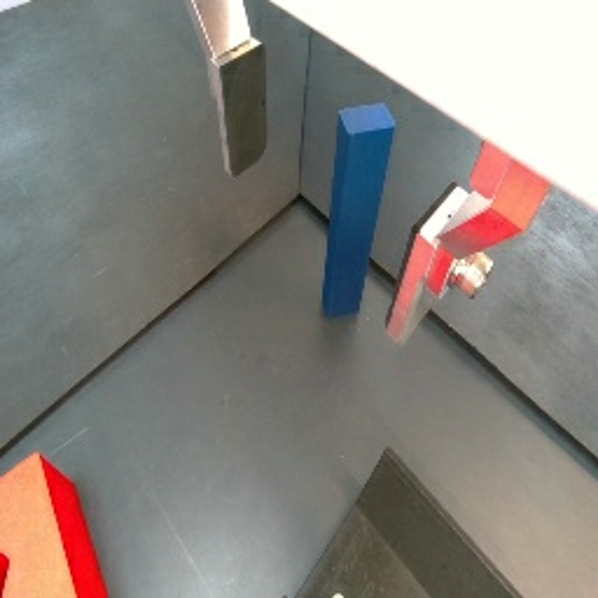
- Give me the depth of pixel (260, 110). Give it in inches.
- 5.2 inches.
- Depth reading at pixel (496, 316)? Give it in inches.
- 12.1 inches.
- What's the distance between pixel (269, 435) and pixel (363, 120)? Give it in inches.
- 7.4 inches.
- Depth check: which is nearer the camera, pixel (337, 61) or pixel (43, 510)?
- Pixel (43, 510).
